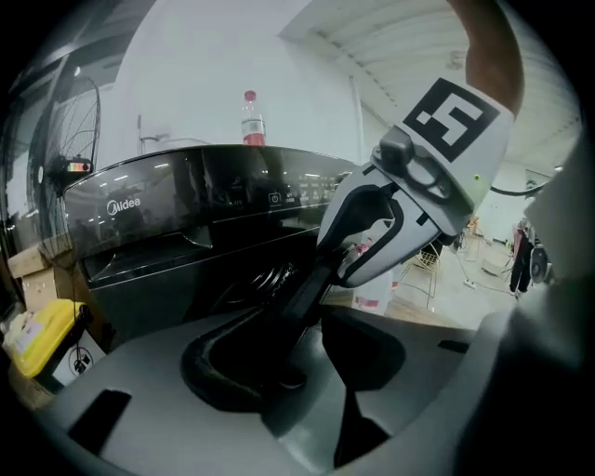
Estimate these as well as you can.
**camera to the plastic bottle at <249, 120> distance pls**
It's about 28.9 centimetres away.

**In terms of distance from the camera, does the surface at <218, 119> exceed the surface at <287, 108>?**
nope

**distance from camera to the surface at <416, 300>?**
Depth: 114.9 centimetres.

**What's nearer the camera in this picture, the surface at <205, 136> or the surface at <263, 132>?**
The surface at <263, 132>.

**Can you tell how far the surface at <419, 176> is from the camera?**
I'd estimate 8.7 centimetres.

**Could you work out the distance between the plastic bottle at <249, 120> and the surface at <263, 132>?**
They're about 4.9 centimetres apart.

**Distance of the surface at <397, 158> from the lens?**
I'd say 9.5 centimetres.

